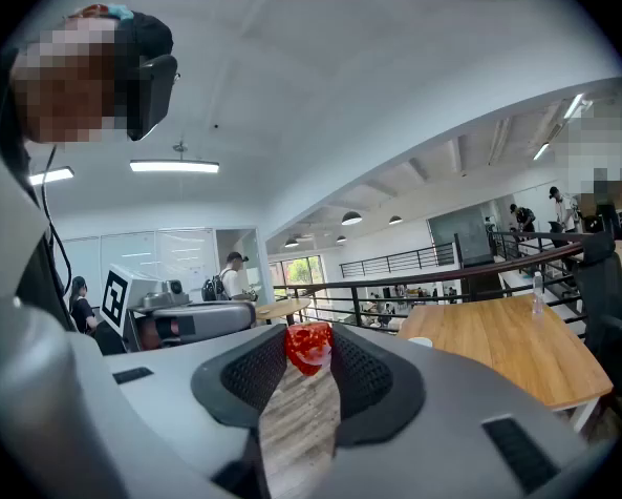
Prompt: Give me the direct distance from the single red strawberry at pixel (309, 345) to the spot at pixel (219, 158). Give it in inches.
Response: 99.5 in.

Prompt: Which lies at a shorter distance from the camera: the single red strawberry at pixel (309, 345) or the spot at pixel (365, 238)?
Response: The single red strawberry at pixel (309, 345).

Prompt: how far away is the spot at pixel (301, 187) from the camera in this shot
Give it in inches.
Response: 70.9 in.

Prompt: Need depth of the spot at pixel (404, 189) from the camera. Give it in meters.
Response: 3.807 m.

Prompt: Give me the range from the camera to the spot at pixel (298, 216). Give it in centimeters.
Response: 195.1 cm.

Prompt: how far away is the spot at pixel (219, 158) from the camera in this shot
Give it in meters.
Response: 1.858 m.

